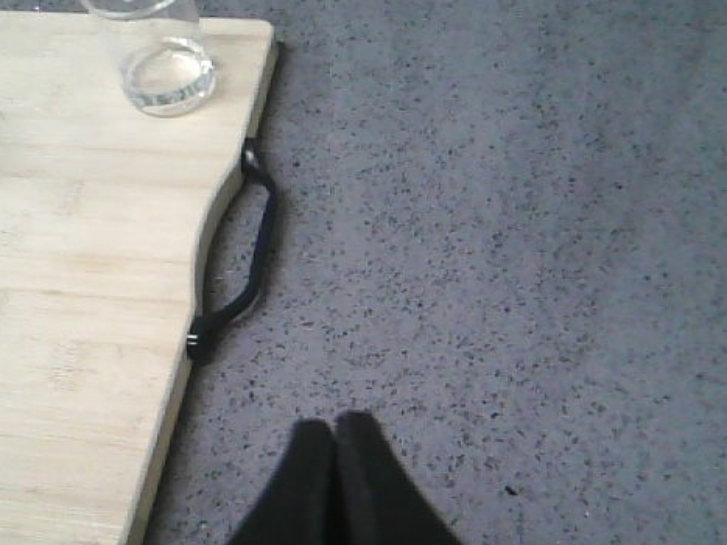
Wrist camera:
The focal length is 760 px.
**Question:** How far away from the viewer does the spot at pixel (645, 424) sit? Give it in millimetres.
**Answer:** Approximately 281 mm.

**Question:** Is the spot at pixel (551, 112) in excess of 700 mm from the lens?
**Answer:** Nope.

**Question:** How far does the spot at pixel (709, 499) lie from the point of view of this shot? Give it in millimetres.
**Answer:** Approximately 264 mm.

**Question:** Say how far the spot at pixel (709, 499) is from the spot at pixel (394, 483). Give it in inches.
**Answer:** Approximately 8.4 in.

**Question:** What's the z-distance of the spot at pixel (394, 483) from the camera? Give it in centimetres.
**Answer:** Approximately 9.2 cm.

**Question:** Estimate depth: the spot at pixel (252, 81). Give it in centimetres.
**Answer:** Approximately 37.2 cm.

